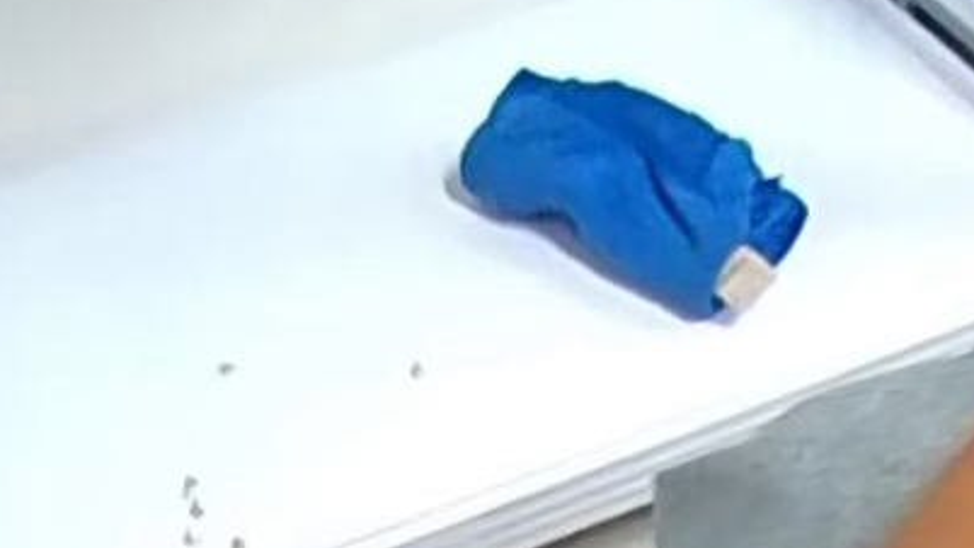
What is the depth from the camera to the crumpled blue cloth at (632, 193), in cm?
96.0
